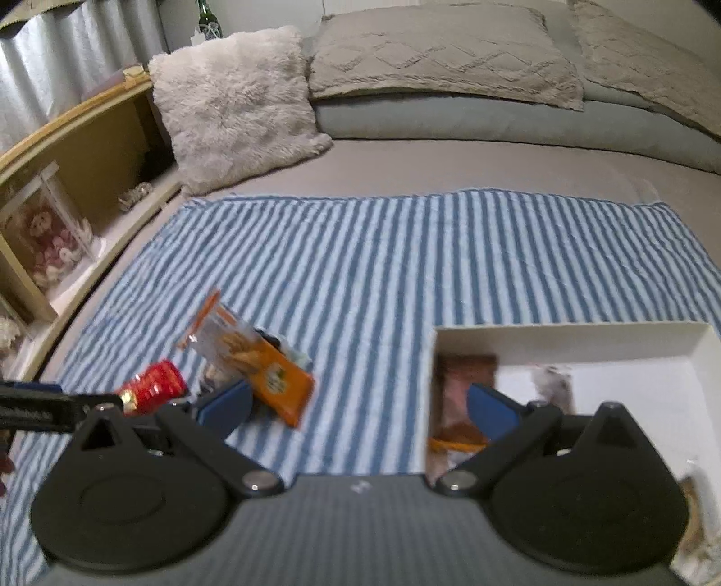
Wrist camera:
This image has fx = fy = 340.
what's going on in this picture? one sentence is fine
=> a black gripper is held over a bed with a blue and white striped cloth, a few snack-like packets in a pile on the left, a white box with some items in it on the right, and pillows at the back.
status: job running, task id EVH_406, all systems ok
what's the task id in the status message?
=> it's EVH_406
Looking at this photo, what's the depth of pixel <458, 432>? In centimeters, please. Digits only.
=> 24.1
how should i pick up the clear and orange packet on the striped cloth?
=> grip it gently by an edge so you don't crush what's inside.
Which one is more distant from the lens: pixel <308, 487> or pixel <560, 425>?
=> pixel <560, 425>
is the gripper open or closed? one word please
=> open
Of the white box near <563, 335> and pixel <530, 195>, which sits deeper in the scene?
=> pixel <530, 195>
Along the viewing direction, how far away is pixel <216, 340>? In centimeters, please. Digits only.
=> 24.3
